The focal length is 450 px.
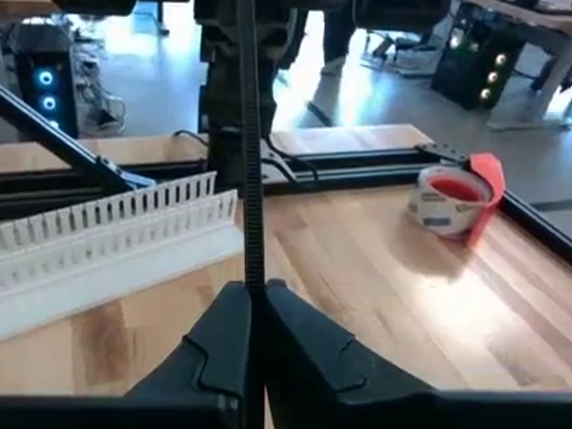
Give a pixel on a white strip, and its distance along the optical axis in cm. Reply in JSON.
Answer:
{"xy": [16, 257], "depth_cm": 35.2}

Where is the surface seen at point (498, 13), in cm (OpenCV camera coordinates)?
(115.3, -110.6, 270.5)

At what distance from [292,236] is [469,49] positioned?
2.802 meters

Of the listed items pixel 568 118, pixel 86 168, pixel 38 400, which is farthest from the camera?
pixel 568 118

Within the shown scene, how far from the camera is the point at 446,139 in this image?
2554 millimetres

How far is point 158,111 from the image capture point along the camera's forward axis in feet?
8.103

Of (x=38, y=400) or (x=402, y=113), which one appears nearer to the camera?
(x=38, y=400)

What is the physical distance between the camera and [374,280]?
18.84 inches

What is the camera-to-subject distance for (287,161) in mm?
595

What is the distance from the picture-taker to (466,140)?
258.4 cm

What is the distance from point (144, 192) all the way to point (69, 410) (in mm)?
453

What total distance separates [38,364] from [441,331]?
13.76 inches

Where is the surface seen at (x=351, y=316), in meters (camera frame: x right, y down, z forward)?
(0.059, 0.094, 0.430)

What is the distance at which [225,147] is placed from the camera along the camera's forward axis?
1.744 ft

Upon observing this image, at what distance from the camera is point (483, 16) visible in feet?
9.230

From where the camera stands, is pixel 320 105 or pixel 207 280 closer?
pixel 207 280

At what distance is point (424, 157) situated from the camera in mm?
706

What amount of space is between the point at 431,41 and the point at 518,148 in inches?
47.91
